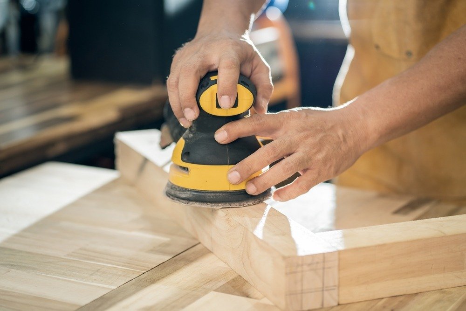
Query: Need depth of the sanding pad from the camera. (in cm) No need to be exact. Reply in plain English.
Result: I'd estimate 98 cm.
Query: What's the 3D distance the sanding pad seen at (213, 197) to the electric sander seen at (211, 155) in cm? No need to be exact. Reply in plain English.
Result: Just about 5 cm.
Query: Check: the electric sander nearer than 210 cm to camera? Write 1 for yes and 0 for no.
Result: 1
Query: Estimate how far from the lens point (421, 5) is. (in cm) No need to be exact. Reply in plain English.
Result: Its depth is about 121 cm.
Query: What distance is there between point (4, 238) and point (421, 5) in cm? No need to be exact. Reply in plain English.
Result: Roughly 66 cm.
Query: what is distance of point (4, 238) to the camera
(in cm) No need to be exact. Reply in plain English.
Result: 104 cm or so.
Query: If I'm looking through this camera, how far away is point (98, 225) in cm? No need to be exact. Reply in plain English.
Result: Point (98, 225) sits about 108 cm away.
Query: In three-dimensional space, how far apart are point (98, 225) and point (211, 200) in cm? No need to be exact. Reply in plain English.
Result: roughly 18 cm
